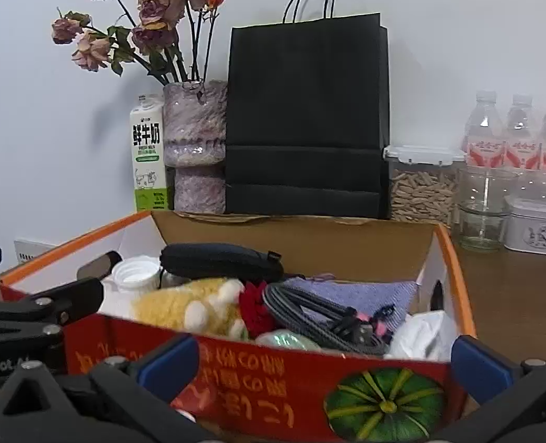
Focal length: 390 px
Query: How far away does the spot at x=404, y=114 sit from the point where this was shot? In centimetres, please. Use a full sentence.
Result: From the lens, the spot at x=404, y=114 is about 62.2 centimetres away.
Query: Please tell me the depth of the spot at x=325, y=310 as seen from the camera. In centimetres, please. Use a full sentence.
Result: The spot at x=325, y=310 lies at roughly 26.3 centimetres from the camera.
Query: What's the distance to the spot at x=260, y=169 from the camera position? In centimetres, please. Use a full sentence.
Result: The camera is separated from the spot at x=260, y=169 by 62.8 centimetres.
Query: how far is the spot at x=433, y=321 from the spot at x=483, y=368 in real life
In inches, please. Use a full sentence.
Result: The real-world distance between the spot at x=483, y=368 and the spot at x=433, y=321 is approximately 5.8 inches.
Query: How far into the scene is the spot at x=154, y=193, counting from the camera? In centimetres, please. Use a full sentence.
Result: The z-distance from the camera to the spot at x=154, y=193 is 74.8 centimetres.
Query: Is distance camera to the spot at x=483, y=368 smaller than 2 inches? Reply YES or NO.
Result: NO
